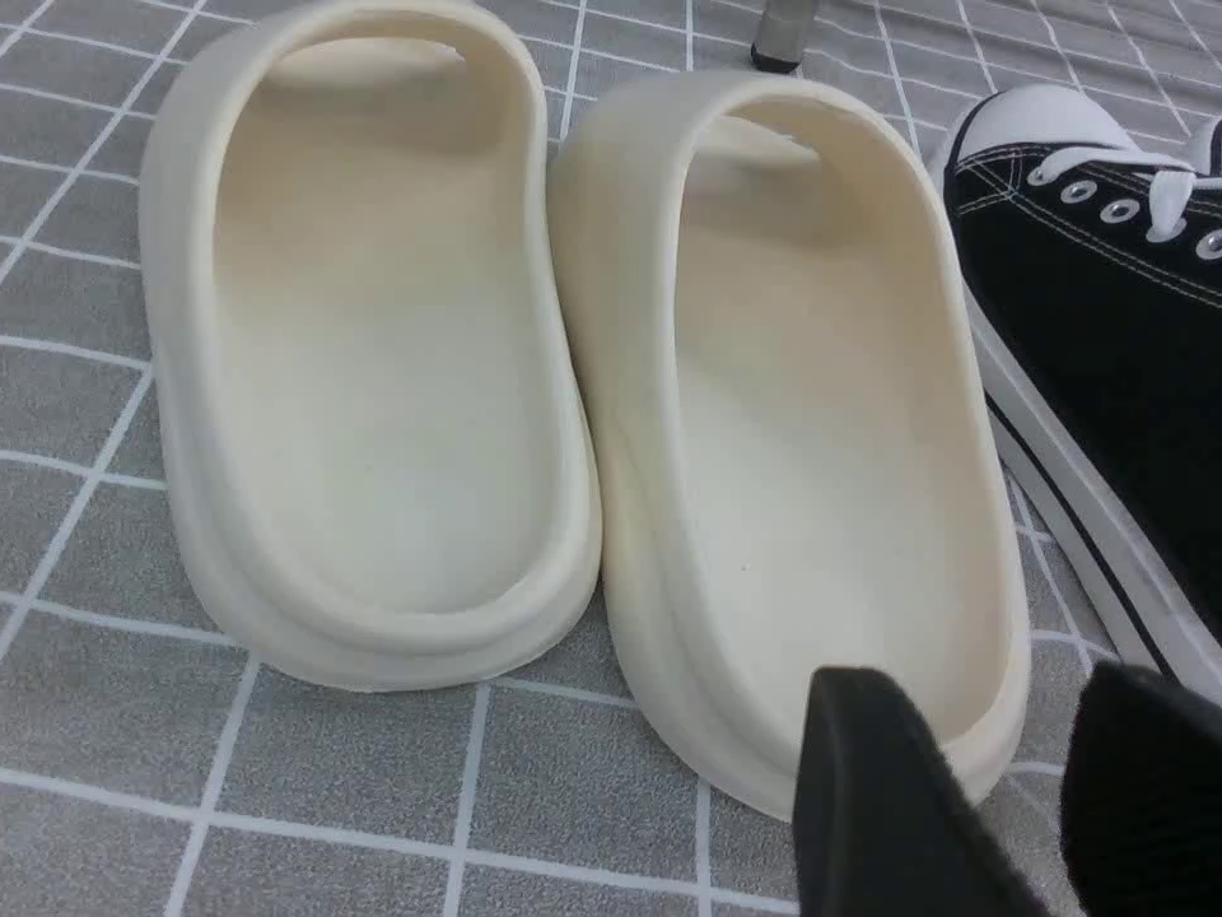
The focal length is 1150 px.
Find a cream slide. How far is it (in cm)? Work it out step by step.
Pixel: (381, 462)
Endpoints: (157, 374), (560, 320)
Apparent span = sqrt((560 - 157)^2 + (374 - 320)^2) = 407 px
Actual span: about 9.1 cm
Depth = focal length * actual span / apparent span = 1150 * 9.1 / 407 = 25.7 cm
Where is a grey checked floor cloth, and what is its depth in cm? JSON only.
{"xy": [13, 749], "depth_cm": 21.4}
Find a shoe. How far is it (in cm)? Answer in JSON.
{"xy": [1156, 275], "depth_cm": 28.3}
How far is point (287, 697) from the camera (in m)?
0.23
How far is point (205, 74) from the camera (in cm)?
27.8
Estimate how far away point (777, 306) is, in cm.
31.9
